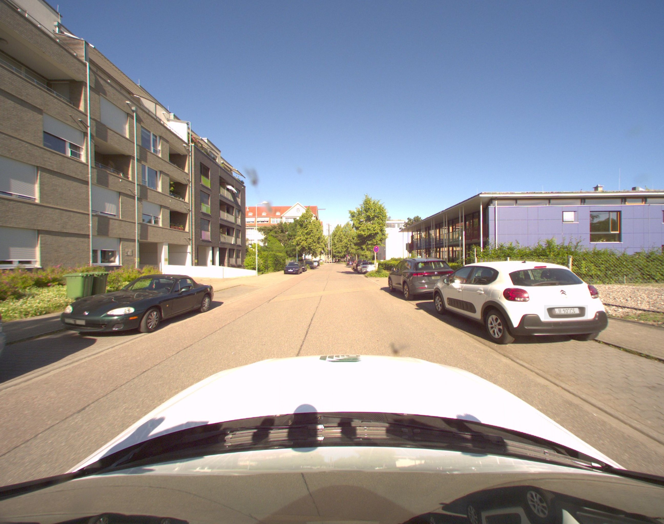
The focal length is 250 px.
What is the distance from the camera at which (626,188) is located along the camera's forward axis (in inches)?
917

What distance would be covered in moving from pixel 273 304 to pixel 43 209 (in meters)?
13.3

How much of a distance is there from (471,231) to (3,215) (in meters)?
31.5

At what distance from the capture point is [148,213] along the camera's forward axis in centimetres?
1953

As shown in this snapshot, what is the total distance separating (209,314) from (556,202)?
1159 inches

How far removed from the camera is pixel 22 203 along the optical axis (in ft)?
37.9

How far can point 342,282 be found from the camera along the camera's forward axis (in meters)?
18.1

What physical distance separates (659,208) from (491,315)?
31066 mm

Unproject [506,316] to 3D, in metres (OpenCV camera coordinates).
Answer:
(2.94, 0.96, 4.30)

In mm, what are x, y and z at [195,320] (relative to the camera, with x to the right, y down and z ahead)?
(-3898, 1623, 6847)

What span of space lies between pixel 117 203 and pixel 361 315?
19.0 meters

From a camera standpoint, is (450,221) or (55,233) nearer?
(55,233)

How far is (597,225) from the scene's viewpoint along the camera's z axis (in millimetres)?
24113

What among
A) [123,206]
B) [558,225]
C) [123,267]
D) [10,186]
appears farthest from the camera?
[558,225]

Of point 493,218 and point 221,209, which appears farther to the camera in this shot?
point 221,209

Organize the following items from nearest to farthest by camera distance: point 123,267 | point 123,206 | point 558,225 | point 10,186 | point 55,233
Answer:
point 10,186 → point 55,233 → point 123,267 → point 123,206 → point 558,225

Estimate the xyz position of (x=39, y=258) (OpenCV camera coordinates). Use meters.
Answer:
(-14.72, -0.12, 12.30)

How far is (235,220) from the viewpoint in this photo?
3523 centimetres

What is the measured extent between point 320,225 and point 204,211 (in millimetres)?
18232

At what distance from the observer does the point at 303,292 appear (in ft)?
40.4

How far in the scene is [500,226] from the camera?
71.5 ft

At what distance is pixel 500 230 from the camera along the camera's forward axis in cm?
2182

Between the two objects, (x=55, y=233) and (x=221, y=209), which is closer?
(x=55, y=233)
